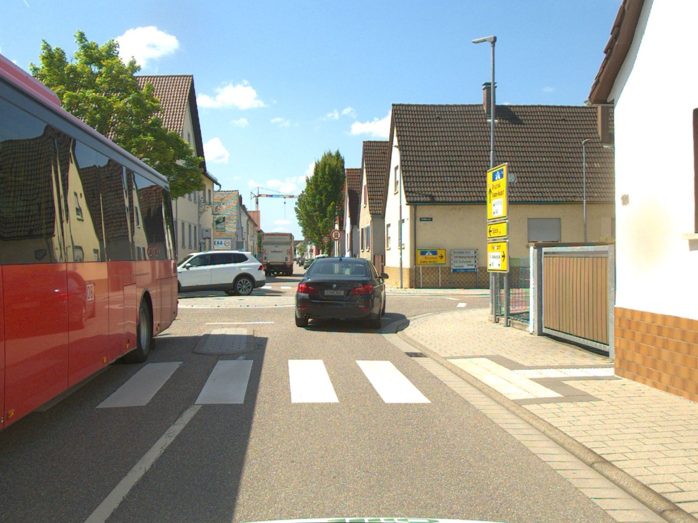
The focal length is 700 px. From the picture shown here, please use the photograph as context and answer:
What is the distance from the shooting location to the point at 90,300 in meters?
7.26

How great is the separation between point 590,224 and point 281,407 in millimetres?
28948

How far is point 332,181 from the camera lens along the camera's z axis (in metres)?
58.6

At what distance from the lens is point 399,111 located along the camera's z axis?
36.2 metres

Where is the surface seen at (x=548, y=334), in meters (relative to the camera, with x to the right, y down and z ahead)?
(3.78, 1.33, 13.36)

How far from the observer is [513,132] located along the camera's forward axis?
118ft

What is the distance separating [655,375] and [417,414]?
9.93 feet

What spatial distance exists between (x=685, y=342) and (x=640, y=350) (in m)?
0.95

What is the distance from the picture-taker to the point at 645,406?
7.04 meters

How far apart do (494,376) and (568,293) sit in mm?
3853

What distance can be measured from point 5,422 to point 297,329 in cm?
980

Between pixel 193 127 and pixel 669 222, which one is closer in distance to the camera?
pixel 669 222

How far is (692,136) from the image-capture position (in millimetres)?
7279

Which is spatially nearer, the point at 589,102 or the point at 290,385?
the point at 290,385

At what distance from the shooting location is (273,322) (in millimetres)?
16339

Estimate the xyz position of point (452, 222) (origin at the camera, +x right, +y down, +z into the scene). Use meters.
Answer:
(4.78, -1.71, 32.72)

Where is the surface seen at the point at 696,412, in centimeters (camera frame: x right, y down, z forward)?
(330, 137, 672)

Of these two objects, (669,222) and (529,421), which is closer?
(529,421)

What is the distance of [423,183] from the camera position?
109 feet

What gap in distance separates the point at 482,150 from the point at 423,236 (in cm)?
569

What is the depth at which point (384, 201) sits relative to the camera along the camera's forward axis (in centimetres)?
3996

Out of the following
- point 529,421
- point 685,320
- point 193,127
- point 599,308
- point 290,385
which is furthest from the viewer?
point 193,127

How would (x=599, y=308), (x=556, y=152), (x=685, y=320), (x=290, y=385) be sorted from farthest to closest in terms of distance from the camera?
(x=556, y=152) > (x=599, y=308) > (x=290, y=385) > (x=685, y=320)
